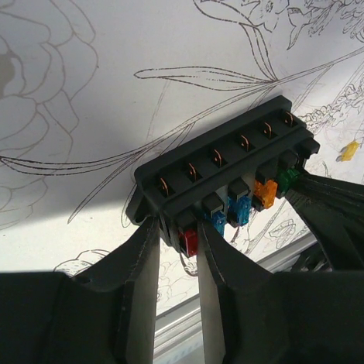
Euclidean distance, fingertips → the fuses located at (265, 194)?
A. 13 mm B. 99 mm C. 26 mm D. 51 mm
D
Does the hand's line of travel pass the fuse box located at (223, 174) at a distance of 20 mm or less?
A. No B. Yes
A
